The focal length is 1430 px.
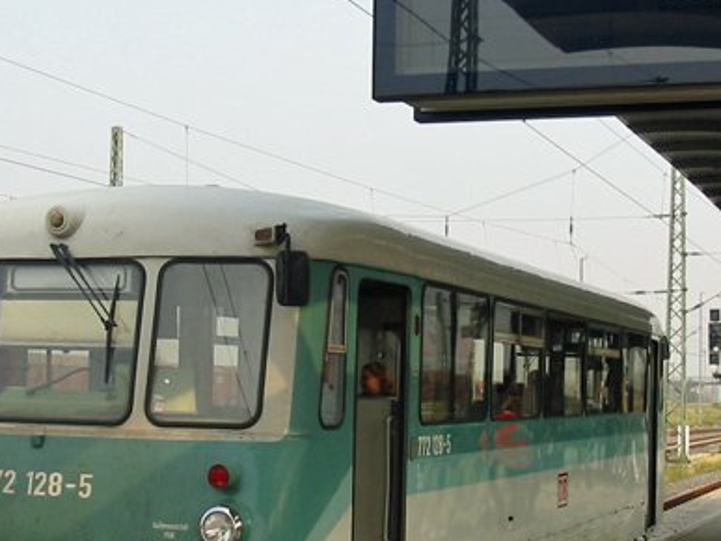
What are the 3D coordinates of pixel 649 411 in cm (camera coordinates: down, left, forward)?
(166, -340, 1690)

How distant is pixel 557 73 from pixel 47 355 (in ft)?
10.7

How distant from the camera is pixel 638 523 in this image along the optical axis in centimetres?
1655

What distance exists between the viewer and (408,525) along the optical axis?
8763 mm

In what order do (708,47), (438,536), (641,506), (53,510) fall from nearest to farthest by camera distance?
(708,47), (53,510), (438,536), (641,506)

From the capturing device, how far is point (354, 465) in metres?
8.22

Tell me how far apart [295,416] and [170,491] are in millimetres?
760

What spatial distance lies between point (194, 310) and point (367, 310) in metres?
1.43

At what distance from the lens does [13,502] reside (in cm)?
759

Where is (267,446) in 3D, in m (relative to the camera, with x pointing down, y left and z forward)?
(0.91, 0.48, 7.39)

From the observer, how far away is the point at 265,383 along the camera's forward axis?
296 inches

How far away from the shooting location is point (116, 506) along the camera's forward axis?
7431 mm

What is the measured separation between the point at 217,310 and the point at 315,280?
57 cm

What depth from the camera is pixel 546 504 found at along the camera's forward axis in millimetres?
12150

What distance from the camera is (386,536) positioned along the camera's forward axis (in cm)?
868

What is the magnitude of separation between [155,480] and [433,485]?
238cm

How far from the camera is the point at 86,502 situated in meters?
7.47

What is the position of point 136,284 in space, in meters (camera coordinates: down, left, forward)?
(0.08, 1.22, 7.75)

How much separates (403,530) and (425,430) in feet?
2.39

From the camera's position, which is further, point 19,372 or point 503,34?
point 19,372

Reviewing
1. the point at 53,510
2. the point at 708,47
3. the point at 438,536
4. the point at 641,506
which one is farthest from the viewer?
the point at 641,506

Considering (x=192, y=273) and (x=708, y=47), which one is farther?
(x=192, y=273)

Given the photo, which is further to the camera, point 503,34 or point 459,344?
point 459,344
